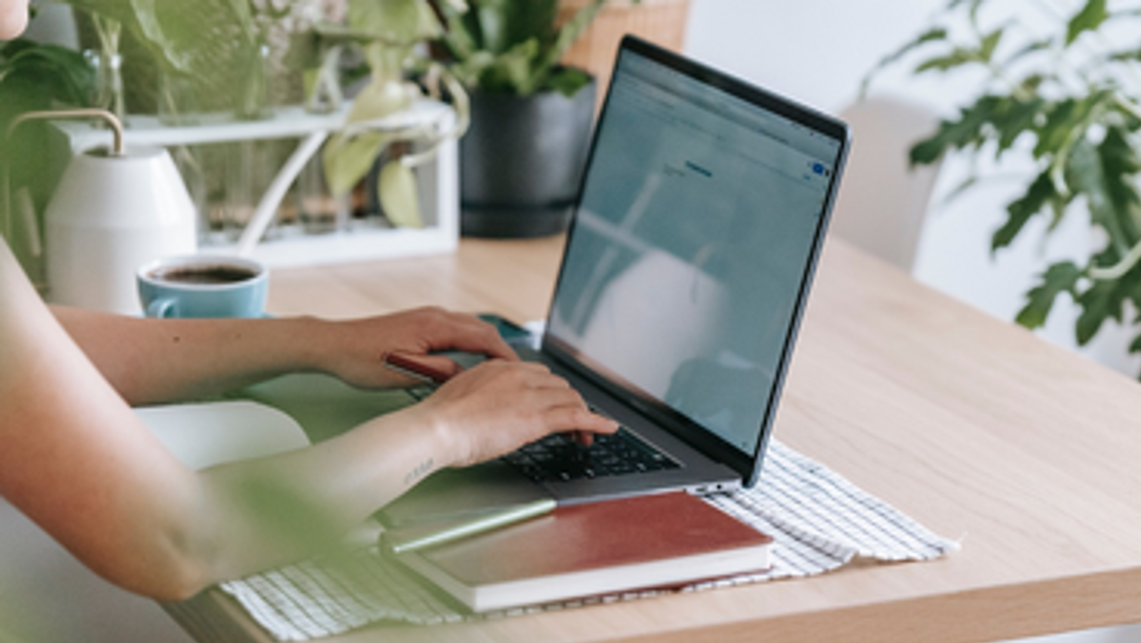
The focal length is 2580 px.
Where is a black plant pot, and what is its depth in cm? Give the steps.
Location: (524, 162)
Endpoints: (480, 233), (589, 81)
Span in pixels = √((589 − 480)² + (233 − 81)²) = 187 px
Actual span ≈ 17.3 cm
Depth = focal length × actual span / span in pixels = 2580 × 17.3 / 187 = 238.7 cm
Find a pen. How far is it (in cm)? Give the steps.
Location: (462, 530)
Endpoints: (381, 548), (555, 505)
Span in pixels = √((555 − 381)² + (548 − 505)²) = 179 px
Actual span ≈ 10.1 cm
Depth = focal length × actual span / span in pixels = 2580 × 10.1 / 179 = 145.6 cm
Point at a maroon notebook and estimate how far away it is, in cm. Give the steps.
Location: (595, 554)
Endpoints: (400, 561), (771, 539)
Span in pixels = √((771 − 400)² + (561 − 539)²) = 372 px
Actual span ≈ 21.4 cm
Depth = focal length × actual span / span in pixels = 2580 × 21.4 / 372 = 148.4 cm
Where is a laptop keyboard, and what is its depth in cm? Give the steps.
Location: (589, 459)
Endpoints: (505, 459), (672, 459)
Span in pixels = 672 − 505 = 167 px
Actual span ≈ 10.6 cm
Depth = focal length × actual span / span in pixels = 2580 × 10.6 / 167 = 163.8 cm
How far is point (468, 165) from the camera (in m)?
2.402
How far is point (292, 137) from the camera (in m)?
2.278
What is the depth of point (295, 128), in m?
2.201
